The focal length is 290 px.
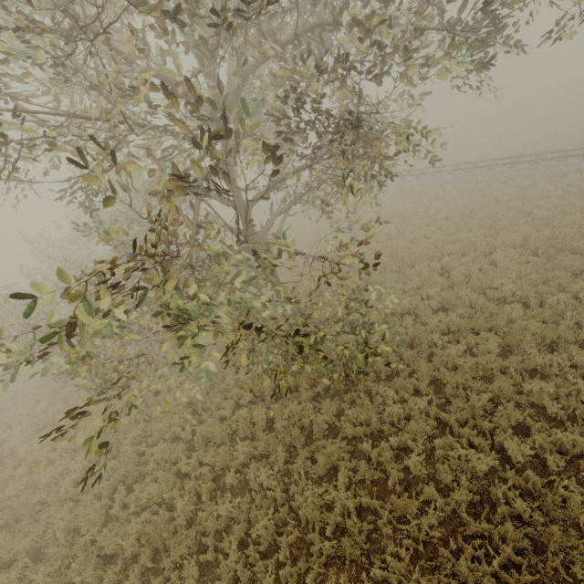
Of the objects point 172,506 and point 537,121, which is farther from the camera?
point 537,121

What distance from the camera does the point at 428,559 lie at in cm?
529

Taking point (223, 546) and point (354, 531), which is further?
point (223, 546)

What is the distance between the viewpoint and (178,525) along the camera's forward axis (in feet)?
22.0

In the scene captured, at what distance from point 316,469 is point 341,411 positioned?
1.90 metres

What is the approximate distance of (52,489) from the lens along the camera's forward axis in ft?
28.7

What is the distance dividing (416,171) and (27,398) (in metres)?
29.5

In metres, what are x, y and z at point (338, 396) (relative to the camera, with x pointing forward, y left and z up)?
(8.75, -1.41, -3.13)

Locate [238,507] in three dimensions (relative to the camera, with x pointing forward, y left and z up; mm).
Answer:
(6891, 1260, -5093)

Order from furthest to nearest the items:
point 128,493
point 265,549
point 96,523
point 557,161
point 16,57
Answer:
1. point 557,161
2. point 128,493
3. point 96,523
4. point 265,549
5. point 16,57

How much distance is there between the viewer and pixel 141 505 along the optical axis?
7438mm

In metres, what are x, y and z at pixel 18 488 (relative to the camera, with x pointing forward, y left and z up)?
(8.45, 7.90, -5.69)

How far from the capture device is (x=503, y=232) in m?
13.4

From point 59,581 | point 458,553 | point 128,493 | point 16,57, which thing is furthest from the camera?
point 128,493

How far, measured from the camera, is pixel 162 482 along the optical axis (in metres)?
7.53

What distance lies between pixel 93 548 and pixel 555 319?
13747mm

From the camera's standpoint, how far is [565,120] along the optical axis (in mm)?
26719

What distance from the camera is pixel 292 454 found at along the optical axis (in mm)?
7625

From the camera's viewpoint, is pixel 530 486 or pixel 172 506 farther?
pixel 172 506

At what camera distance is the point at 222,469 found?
7812 mm

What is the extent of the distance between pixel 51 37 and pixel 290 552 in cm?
860

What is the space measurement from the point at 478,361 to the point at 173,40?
9.58 m
